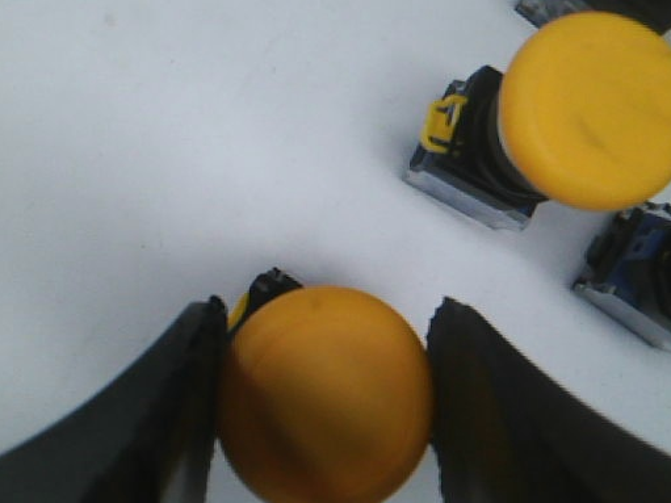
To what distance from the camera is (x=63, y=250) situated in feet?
0.582

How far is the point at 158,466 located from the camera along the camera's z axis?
8.1cm

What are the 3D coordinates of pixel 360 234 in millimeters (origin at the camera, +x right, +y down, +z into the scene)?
(7, -5, 189)

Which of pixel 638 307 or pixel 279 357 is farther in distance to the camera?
pixel 638 307

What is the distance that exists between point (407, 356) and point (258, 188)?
85mm

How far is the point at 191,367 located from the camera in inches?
3.92

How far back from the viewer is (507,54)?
196 millimetres

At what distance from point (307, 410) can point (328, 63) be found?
0.369 feet

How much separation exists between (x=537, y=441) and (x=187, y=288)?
122mm

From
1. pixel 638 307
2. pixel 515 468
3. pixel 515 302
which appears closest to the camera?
pixel 515 468

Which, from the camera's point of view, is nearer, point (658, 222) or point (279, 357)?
point (279, 357)

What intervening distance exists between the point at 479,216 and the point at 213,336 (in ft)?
0.322

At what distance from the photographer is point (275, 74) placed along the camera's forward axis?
18.6cm

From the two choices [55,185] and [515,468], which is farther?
[55,185]

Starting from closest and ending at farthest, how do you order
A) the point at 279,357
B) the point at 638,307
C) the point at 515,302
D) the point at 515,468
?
the point at 515,468 < the point at 279,357 < the point at 638,307 < the point at 515,302

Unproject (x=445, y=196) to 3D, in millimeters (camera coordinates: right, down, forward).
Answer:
(31, -16, 183)

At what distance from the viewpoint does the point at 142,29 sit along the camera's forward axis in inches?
7.13

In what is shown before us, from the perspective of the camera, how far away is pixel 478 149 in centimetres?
15.1

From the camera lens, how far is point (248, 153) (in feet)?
0.606

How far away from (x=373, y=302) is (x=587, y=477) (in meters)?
0.056

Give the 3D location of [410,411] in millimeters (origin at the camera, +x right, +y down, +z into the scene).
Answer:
(13, 28, 115)

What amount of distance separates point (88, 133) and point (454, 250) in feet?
0.363

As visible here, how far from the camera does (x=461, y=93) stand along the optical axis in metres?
0.159
